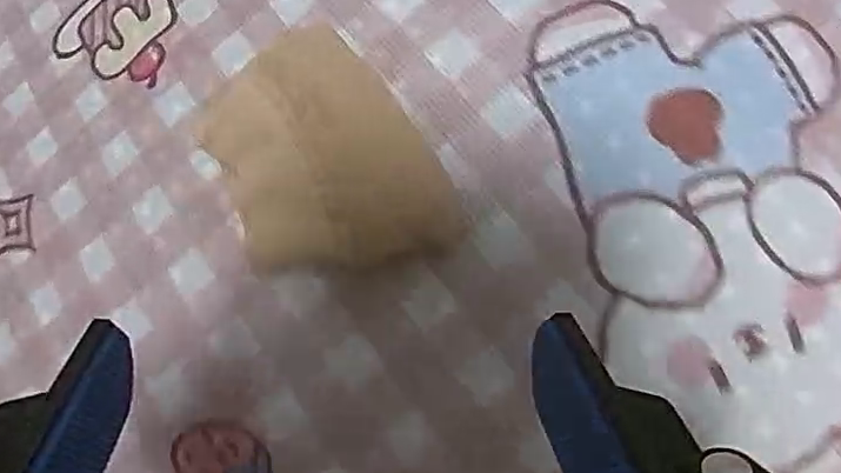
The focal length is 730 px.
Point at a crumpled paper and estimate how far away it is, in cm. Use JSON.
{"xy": [328, 170], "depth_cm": 17.3}
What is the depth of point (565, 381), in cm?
10.1
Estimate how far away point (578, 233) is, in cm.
17.3
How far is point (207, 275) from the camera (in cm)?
20.1
